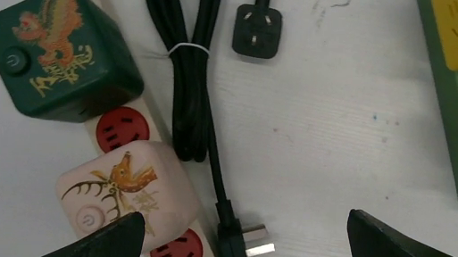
forward reach from the jaw tips to the dark green cube at (x=59, y=48):
7.7 cm
